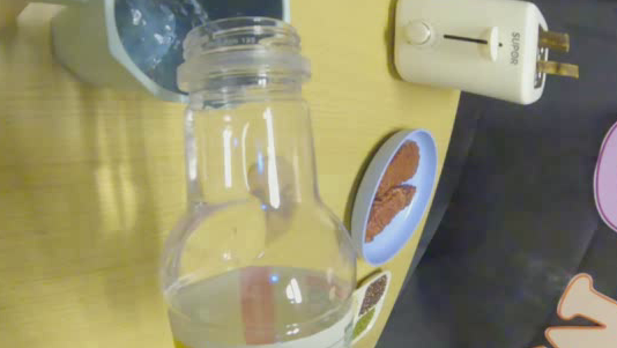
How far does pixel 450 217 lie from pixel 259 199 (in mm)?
837

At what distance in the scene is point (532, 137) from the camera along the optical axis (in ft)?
2.44

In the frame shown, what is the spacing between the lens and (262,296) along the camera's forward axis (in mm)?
91

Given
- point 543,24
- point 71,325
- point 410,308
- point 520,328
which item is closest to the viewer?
point 71,325

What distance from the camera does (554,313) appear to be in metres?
0.64

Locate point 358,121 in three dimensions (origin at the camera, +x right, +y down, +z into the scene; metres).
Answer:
(0.058, -0.069, 0.428)

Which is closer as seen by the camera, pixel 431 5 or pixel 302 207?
pixel 302 207

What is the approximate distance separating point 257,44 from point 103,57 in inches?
2.74

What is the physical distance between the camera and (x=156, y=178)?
26.4cm

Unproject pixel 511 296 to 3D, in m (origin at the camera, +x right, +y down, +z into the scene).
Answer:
(0.463, 0.295, 0.718)

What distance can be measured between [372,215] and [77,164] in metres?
0.36

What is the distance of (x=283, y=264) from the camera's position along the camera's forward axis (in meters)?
0.10

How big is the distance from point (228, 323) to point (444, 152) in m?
0.63

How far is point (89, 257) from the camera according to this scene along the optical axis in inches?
9.24

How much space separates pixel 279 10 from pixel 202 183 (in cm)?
11.1

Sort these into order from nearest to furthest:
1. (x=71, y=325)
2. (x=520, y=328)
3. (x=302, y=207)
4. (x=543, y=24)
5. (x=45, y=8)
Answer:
(x=302, y=207)
(x=45, y=8)
(x=71, y=325)
(x=543, y=24)
(x=520, y=328)

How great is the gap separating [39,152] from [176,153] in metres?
0.10

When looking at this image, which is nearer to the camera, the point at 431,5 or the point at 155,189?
the point at 155,189

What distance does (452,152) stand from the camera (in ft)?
2.81

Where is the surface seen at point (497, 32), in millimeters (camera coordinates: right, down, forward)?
(199, -174, 335)

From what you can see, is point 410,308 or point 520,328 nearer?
point 520,328

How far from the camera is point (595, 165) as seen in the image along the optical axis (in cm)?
63.8

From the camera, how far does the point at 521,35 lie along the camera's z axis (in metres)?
0.32
